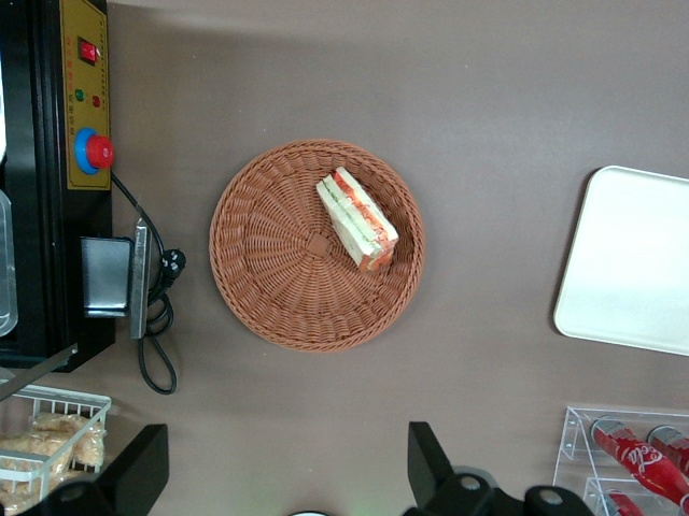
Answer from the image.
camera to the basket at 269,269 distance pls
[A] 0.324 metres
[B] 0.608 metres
[B] 0.608 metres

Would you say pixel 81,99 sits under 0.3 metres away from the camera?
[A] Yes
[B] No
[B] No

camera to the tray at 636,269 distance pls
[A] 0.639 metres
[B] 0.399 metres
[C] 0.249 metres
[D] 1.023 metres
[A] 0.639 metres

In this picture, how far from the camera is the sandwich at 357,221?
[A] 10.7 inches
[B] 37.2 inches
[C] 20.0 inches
[C] 20.0 inches

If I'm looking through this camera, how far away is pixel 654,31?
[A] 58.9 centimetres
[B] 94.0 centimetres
[A] 58.9 centimetres

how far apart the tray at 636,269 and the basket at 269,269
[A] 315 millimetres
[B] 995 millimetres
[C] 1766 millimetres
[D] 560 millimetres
[D] 560 millimetres

